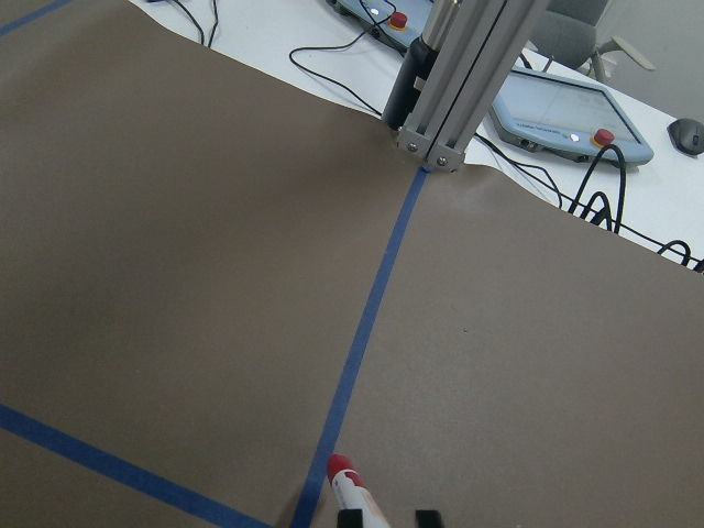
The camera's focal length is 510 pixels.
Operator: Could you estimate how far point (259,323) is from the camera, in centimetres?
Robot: 34.0
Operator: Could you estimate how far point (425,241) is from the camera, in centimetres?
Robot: 44.3
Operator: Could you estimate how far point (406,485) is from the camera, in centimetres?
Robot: 30.2
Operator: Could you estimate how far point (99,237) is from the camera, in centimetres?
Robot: 34.6
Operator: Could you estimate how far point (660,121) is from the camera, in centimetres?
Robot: 106.2
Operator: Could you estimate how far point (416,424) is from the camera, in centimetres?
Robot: 32.9
